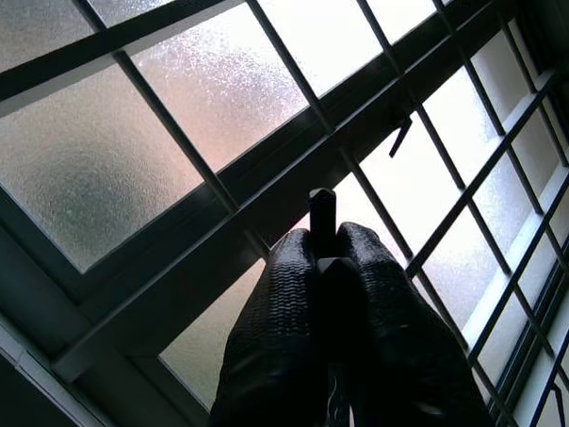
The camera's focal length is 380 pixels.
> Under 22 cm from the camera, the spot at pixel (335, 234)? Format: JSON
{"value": true}
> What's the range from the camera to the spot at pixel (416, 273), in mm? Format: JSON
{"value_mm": 556}
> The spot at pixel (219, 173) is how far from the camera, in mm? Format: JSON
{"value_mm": 428}
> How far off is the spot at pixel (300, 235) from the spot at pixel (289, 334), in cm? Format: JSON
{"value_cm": 3.8}
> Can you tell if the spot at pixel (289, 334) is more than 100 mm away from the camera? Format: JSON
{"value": false}
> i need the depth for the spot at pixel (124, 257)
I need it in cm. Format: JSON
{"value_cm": 36.2}
